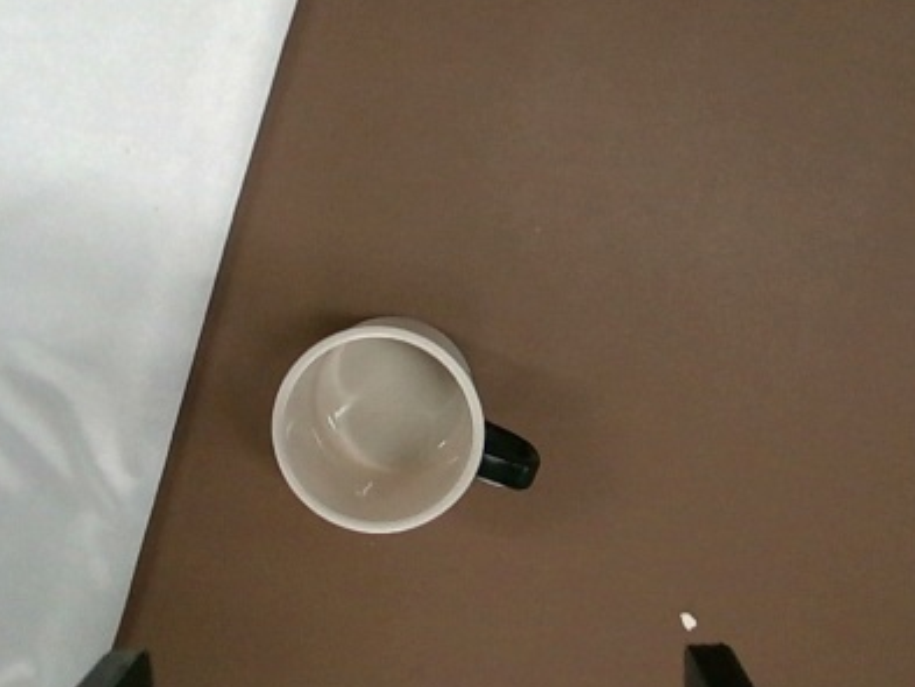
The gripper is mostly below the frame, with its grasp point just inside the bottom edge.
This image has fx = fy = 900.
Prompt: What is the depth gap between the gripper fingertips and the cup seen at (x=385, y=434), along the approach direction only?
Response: Estimated 12.9 in.

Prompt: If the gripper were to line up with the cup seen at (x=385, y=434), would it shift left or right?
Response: That's left.

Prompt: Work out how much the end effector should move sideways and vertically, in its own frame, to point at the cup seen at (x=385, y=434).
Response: The gripper should go 1.5 in to the left and 1.3 in down.

